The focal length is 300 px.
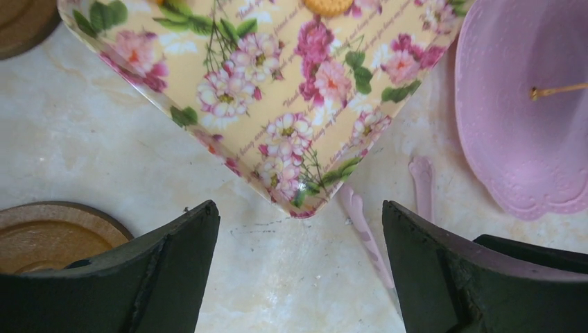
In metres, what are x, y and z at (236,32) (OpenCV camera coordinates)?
(-0.045, -0.097, 0.214)

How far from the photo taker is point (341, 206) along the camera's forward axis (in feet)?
0.818

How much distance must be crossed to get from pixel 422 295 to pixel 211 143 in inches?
6.13

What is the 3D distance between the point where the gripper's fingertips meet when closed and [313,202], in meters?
0.081

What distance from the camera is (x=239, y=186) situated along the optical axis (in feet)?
0.727

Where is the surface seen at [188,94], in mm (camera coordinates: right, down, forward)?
(-76, -50, 205)

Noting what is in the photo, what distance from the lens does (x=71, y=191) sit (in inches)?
7.38

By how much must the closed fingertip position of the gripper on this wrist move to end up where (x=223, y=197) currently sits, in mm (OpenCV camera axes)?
(-55, 3, 69)

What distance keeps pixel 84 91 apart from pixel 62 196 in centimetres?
6.7

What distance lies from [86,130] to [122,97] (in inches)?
1.19

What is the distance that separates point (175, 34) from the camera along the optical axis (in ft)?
0.662

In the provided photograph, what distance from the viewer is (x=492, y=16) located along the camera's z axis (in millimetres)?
286

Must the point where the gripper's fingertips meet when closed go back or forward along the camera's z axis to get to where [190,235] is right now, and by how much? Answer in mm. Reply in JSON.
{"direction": "back", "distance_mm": 39}

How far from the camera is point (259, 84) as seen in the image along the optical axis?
0.220 m

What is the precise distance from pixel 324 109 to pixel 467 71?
15.2 centimetres

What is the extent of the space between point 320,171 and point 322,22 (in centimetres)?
11.7

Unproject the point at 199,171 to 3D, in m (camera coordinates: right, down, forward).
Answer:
(-0.071, 0.003, 0.212)

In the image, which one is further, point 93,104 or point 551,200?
point 551,200

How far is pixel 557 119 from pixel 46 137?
1.529 ft

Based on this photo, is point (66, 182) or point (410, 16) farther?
point (410, 16)

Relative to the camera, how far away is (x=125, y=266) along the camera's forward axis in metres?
0.071

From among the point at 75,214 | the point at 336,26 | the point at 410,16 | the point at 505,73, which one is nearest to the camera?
the point at 75,214

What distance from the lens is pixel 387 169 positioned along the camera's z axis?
0.863 ft

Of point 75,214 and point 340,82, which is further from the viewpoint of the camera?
point 340,82

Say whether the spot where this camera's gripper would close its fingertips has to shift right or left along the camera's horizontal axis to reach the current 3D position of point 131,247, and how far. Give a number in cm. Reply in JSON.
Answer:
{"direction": "left", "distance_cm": 4.9}

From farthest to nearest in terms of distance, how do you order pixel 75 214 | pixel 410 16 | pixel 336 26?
pixel 410 16 > pixel 336 26 > pixel 75 214

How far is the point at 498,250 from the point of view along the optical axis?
0.697 ft
